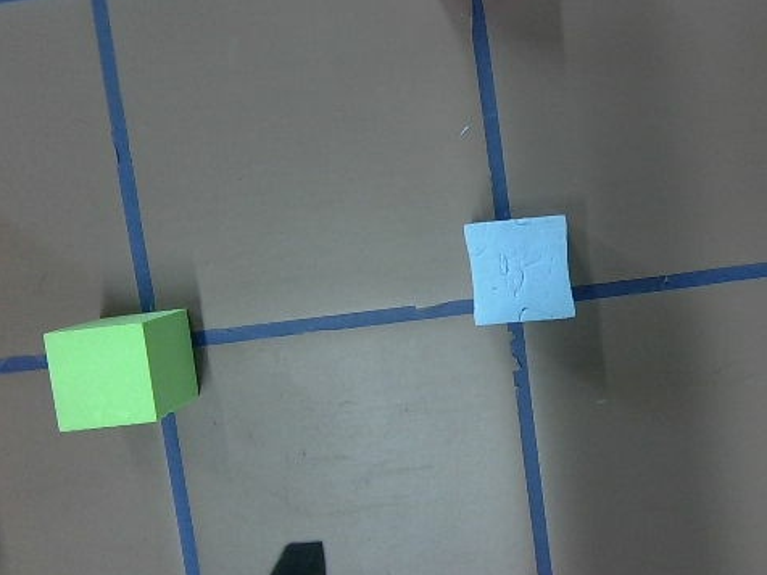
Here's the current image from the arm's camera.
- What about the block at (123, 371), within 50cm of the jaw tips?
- yes
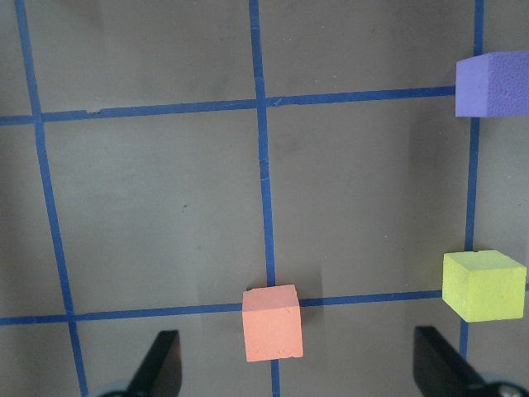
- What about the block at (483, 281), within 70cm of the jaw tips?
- yes
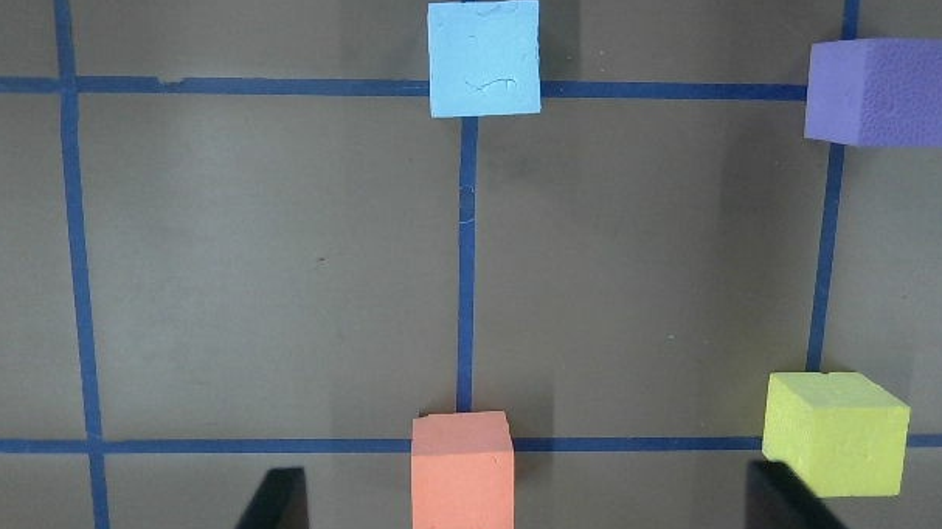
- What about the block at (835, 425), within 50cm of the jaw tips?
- yes
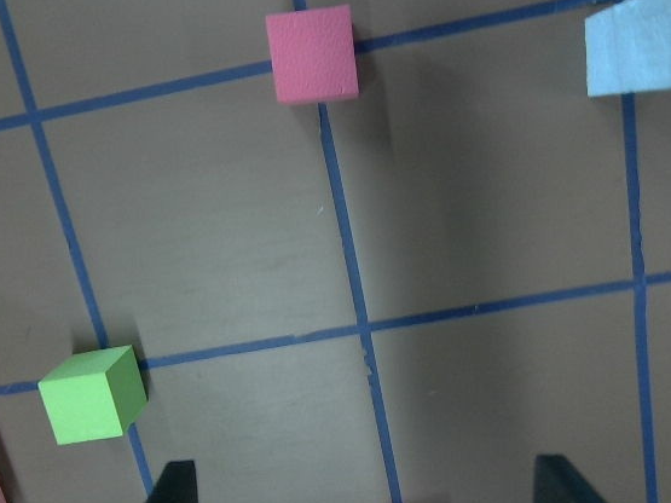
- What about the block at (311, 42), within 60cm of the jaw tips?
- yes
